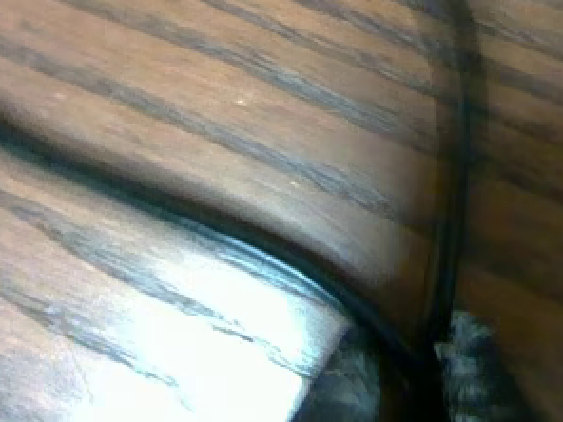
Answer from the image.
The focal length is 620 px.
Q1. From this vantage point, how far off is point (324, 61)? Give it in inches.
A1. 3.9 inches.

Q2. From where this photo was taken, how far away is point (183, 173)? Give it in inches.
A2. 4.3 inches.

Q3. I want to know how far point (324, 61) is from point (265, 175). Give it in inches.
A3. 0.8 inches.

